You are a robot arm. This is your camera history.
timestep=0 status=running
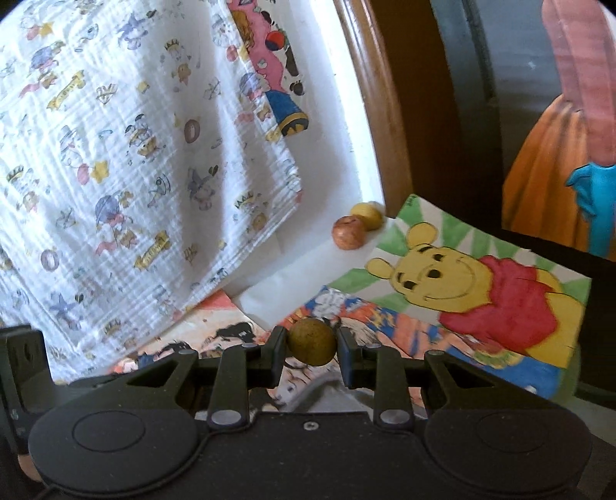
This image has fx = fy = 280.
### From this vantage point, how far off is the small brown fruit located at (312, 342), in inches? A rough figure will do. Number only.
5

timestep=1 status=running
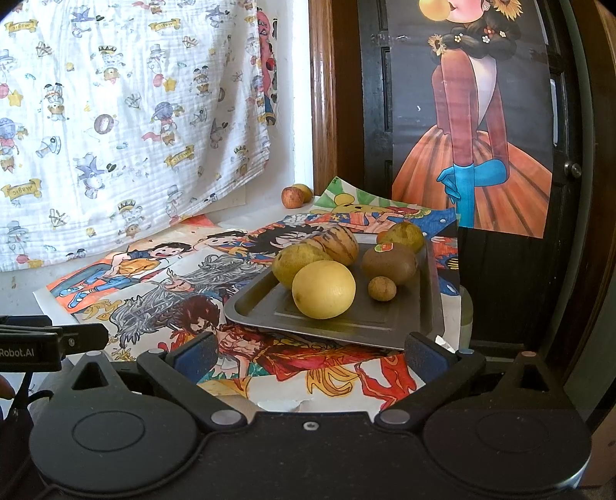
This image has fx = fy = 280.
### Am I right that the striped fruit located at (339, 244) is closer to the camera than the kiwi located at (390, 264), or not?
No

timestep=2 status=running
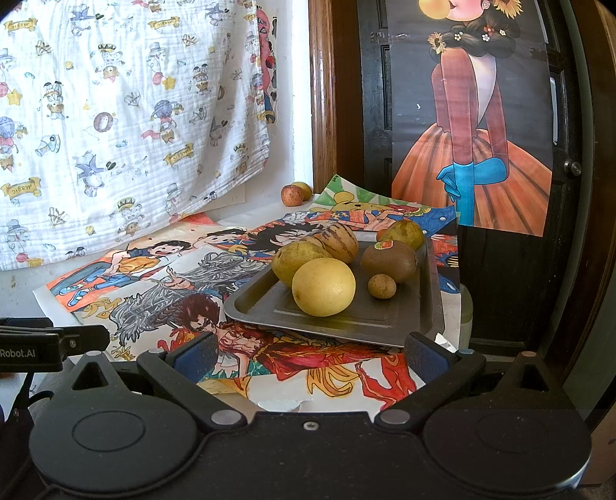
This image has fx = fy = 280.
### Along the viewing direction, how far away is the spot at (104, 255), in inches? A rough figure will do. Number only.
16

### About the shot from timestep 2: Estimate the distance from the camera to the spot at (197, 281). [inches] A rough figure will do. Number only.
14

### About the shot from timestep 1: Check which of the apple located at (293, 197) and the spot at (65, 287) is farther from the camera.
apple located at (293, 197)

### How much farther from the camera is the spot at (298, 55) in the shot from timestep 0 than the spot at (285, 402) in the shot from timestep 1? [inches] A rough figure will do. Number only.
10

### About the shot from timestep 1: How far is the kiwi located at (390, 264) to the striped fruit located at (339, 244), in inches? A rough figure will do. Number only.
3

